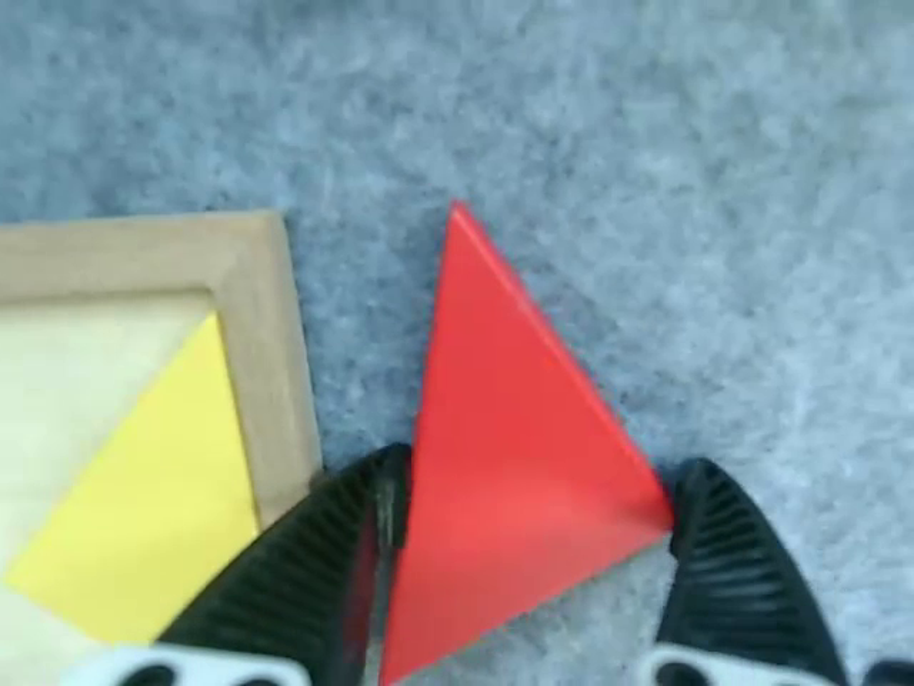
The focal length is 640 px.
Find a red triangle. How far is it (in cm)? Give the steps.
Position in the image: (534, 492)
Opposite edges: (416, 443), (656, 479)
Span in pixels = sqrt((656 - 416)**2 + (479 - 443)**2) = 243 px
True span ~ 4.0 cm
Distance = focal length * true span / span in pixels = 640 * 4.0 / 243 = 10.5 cm
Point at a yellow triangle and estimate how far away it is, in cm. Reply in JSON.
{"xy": [153, 518], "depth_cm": 11.2}
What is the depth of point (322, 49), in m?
0.092
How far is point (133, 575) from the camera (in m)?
0.117
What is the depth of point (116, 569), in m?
0.117
